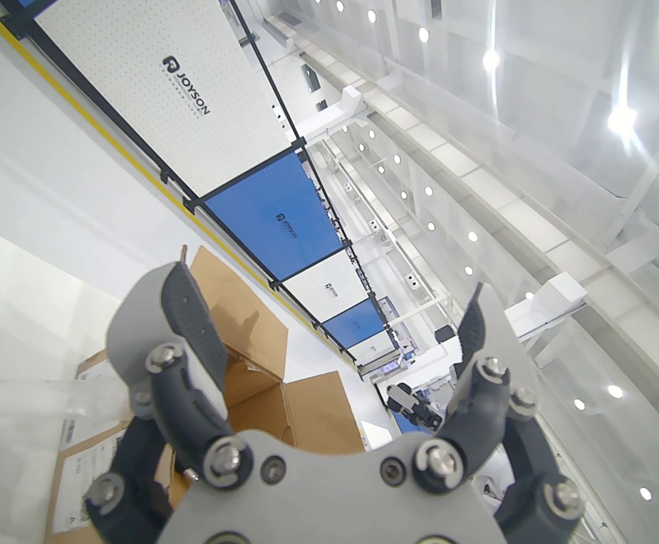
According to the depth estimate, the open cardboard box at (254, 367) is fifty-two centimetres from the camera.
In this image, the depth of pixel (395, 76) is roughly six hundred ninety-three centimetres.
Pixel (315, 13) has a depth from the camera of seven hundred ninety-eight centimetres.
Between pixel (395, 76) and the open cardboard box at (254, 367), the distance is eight hundred thirty-seven centimetres.
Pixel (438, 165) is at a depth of six hundred seventy-nine centimetres.
